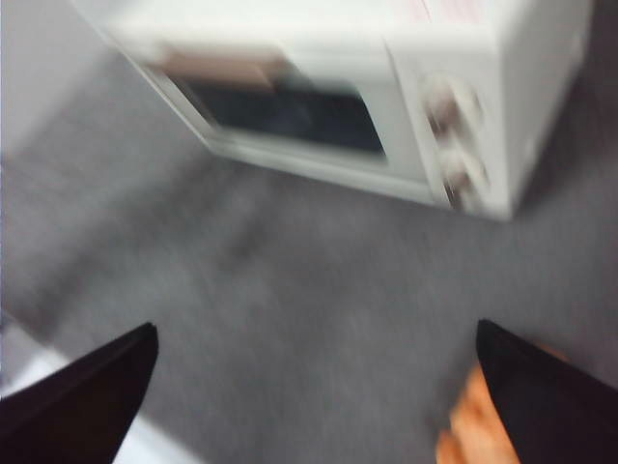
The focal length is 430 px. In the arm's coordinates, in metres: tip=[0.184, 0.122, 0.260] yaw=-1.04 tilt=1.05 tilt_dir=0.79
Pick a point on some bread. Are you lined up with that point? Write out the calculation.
Bread: pixel (470, 427)
Going straight down, the gripper lands at: (453, 456)
Gap right in the picture ≈ 0.014 m
Gap up in the picture ≈ 0.015 m
Picture right, in the arm's axes = (cos(yaw), sin(yaw)) = (cos(-1.04), sin(-1.04)) = (0.506, -0.862)
Picture up, in the arm's axes = (-sin(yaw), cos(yaw)) = (0.862, 0.506)
Move = gap right × picture right + gap up × picture up = 0.014 × (0.506, -0.862) + 0.015 × (0.862, 0.506) = (0.020, -0.004) m
Target = tip + move = (0.184, 0.122) + (0.020, -0.004) = (0.204, 0.118) m
Distance to move = √(0.020² + (-0.004)²) = 0.02040 m
Lined up (within 0.02 m)? 0.02040 ≥ 0.02, so no
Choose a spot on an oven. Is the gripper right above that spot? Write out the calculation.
Oven: pixel (329, 87)
Going straight down, the gripper lands at: (453, 456)
Gap right in the picture ≈ -0.025 m
Gap up in the picture ≈ 0.220 m
Picture right, in the arm's axes = (cos(yaw), sin(yaw)) = (cos(-1.04), sin(-1.04)) = (0.506, -0.862)
Picture up, in the arm's axes = (-sin(yaw), cos(yaw)) = (0.862, 0.506)
Move = gap right × picture right + gap up × picture up = -0.025 × (0.506, -0.862) + 0.220 × (0.862, 0.506) = (0.177, 0.133) m
Target = tip + move = (0.184, 0.122) + (0.177, 0.133) = (0.361, 0.255) m
Distance to move = √(0.177² + 0.133²) = 0.221 m
Lined up (within 0.02 m)? 0.221 ≥ 0.02, so no
